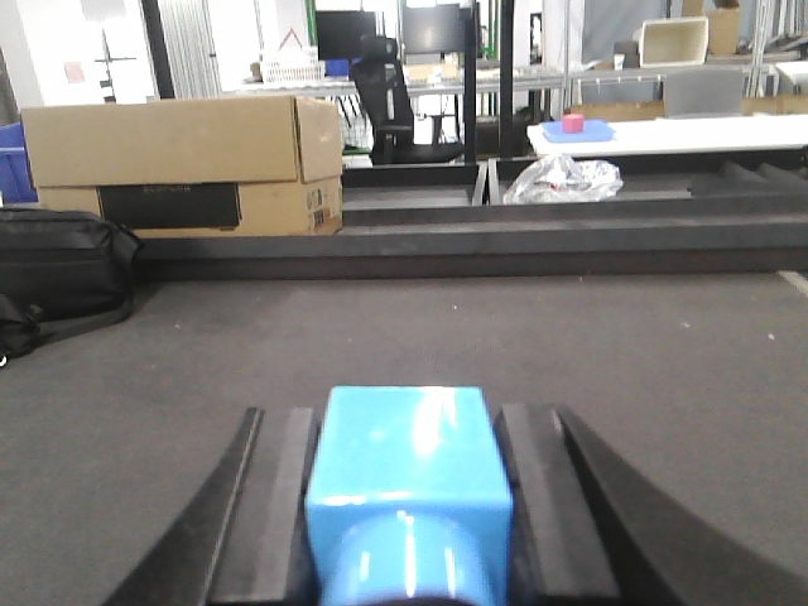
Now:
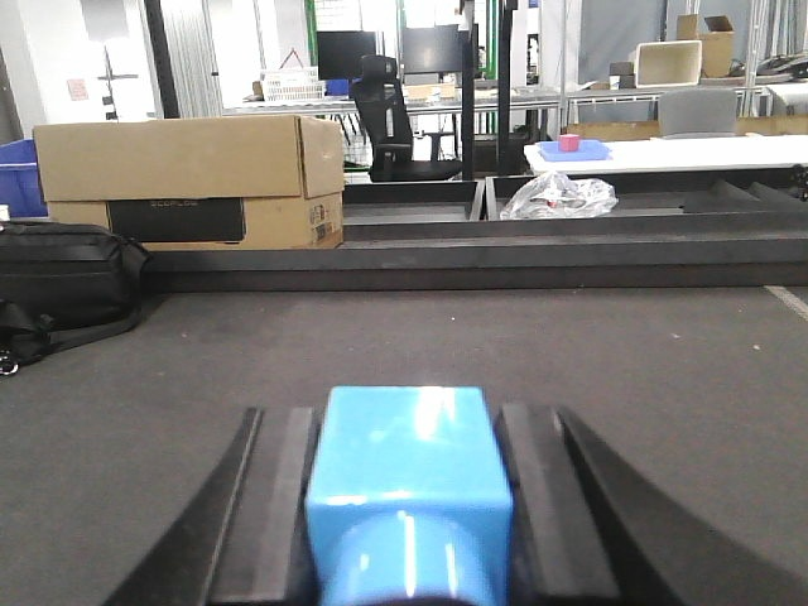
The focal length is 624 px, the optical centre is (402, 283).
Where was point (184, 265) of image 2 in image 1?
[178, 253]
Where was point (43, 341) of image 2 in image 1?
[32, 332]
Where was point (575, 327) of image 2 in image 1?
[581, 316]
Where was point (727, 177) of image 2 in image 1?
[735, 158]
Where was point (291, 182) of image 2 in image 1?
[287, 165]
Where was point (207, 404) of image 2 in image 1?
[201, 398]
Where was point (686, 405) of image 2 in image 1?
[698, 399]
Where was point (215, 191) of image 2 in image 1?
[208, 176]
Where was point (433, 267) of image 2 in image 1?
[434, 253]
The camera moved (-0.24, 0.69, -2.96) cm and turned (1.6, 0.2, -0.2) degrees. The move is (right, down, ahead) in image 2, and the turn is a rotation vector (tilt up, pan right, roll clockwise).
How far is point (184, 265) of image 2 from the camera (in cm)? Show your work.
Match in image 1: (178, 253)
Lens distortion: small
Corrected for the turn = (178, 253) rotated by (-1.6, -0.2, 0.2) degrees = (176, 270)
Parallax in x = 176 − 184 = -8 px, too small to triangulate
Depth ≈ 105.8 cm
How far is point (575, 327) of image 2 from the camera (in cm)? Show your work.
Match in image 1: (581, 316)
Lens distortion: small
Corrected for the turn = (581, 316) rotated by (-1.6, -0.2, 0.2) degrees = (579, 334)
Parallax in y = 334 − 327 = 7 px, too small to triangulate
Depth ≈ 86.0 cm
